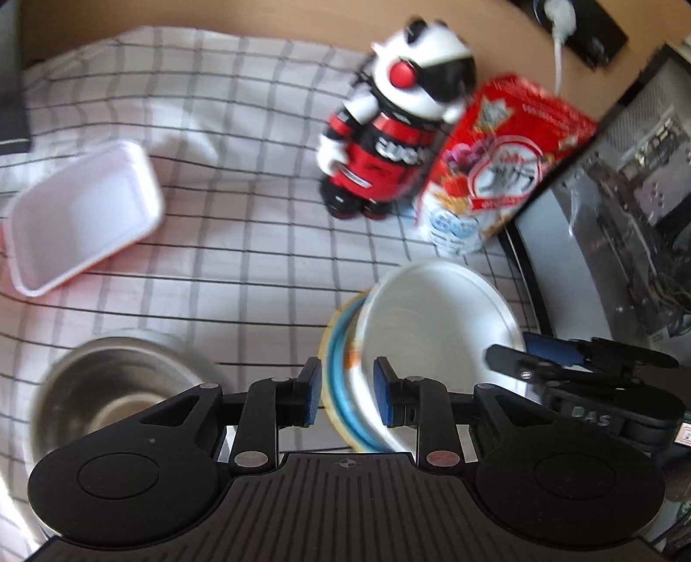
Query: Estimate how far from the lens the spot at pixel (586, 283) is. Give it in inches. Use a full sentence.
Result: The estimated depth of the spot at pixel (586, 283) from the camera is 13 in.
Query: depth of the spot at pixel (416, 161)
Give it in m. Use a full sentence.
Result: The spot at pixel (416, 161) lies at roughly 0.30 m from the camera.
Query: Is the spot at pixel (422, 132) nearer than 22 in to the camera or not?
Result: Yep
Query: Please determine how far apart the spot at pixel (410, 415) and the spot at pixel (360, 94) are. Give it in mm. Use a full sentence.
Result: A string stretched from the spot at pixel (410, 415) to the spot at pixel (360, 94) would measure 271 mm.
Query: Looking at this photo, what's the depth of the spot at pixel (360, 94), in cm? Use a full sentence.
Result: The camera sees the spot at pixel (360, 94) at a depth of 26 cm.
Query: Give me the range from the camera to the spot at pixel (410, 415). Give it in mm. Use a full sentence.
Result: The spot at pixel (410, 415) is at a depth of 99 mm.
